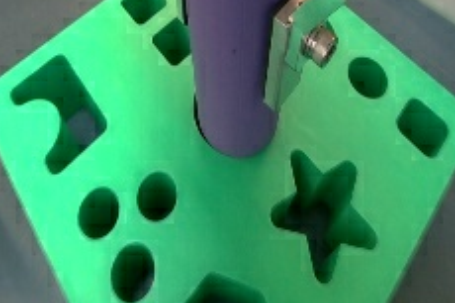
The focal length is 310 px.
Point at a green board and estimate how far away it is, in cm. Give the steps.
Location: (139, 222)
Endpoints: (3, 76), (400, 274)
Size in pixels = sqrt((400 - 3)^2 + (274 - 76)^2) = 444 px
Physical size ≈ 25.3 cm
Distance from the camera = focal length * physical size / size in pixels = 310 * 25.3 / 444 = 17.7 cm
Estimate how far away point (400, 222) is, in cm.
16.7
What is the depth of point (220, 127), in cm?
16.2
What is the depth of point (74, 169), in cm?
17.7
